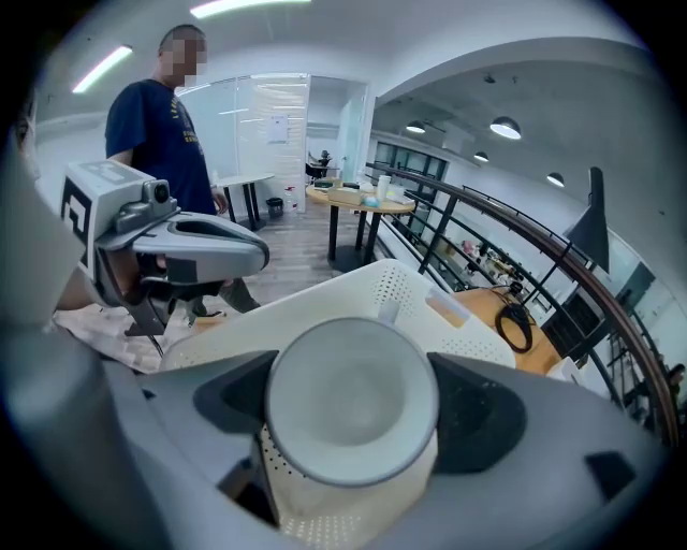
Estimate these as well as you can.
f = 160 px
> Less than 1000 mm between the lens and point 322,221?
Nope.
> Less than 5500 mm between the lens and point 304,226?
Yep.
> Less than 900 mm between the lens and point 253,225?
Nope.
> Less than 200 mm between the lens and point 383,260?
Nope.
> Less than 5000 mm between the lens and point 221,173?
Yep.
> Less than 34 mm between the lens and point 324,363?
Nope.
